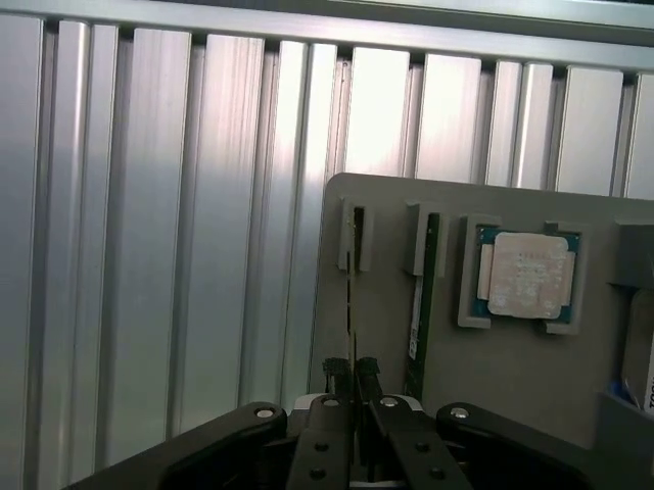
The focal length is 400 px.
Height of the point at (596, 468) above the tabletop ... 0.146 metres
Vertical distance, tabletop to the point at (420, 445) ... 0.139 metres
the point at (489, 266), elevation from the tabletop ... 0.020 metres
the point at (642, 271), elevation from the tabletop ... 0.025 metres
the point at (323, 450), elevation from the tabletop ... 0.139 metres
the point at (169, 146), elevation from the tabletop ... 0.000 metres
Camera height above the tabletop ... 0.222 metres
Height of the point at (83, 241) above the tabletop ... 0.000 metres
